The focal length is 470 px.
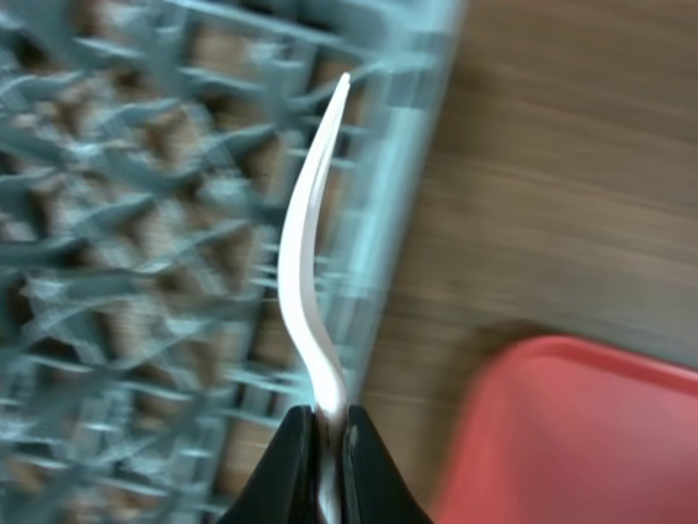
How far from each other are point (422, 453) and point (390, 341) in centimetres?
6.7

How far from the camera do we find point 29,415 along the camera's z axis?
236 mm

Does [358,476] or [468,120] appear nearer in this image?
[358,476]

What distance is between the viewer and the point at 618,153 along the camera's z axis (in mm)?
288

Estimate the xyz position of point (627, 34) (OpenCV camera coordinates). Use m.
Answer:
(0.169, -0.138, 0.289)

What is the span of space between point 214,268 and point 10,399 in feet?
0.42

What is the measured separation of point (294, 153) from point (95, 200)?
11.2cm

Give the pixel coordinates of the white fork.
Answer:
(310, 262)

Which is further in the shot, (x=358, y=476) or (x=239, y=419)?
(x=239, y=419)

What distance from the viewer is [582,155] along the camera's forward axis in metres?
0.29

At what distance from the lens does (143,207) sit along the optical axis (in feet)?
0.84

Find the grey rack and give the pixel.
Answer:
(57,219)

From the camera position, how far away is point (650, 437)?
0.28 meters

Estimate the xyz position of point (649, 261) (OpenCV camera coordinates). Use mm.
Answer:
(181, 0, 288)

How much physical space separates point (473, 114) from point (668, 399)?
0.20m

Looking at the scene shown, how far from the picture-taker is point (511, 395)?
0.903ft

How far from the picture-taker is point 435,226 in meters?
0.28

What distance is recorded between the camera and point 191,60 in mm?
258
